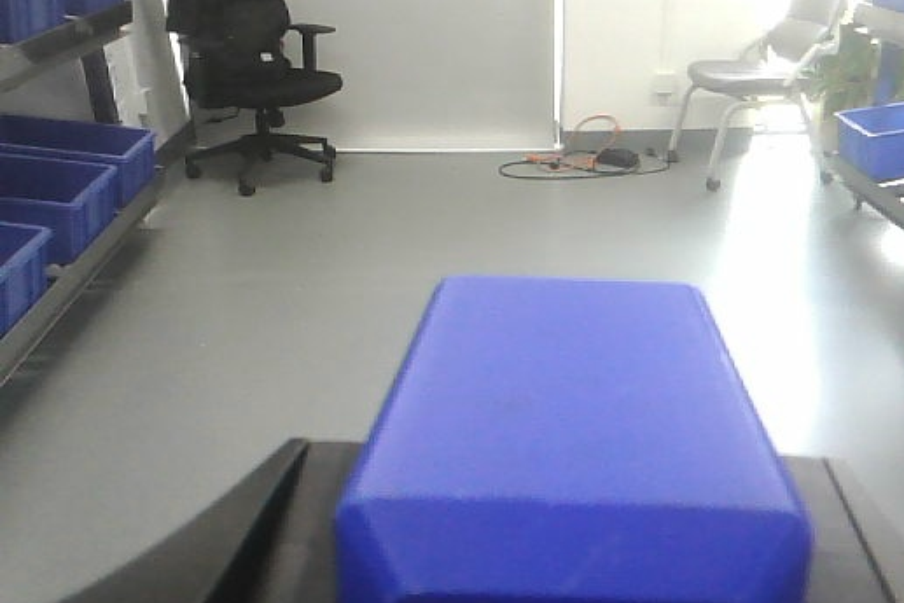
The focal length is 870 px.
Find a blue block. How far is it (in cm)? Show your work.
Position in the image: (572, 533)
Edges: (336, 528), (808, 528)
Span in the image = 808 - 336 = 472 px
Physical span ≈ 4.2 cm
Distance from the camera = focal length · physical span / span in the image = 870 · 4.2 / 472 = 7.7 cm
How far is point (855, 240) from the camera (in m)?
2.928
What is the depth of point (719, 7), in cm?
380.2
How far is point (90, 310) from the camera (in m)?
2.524
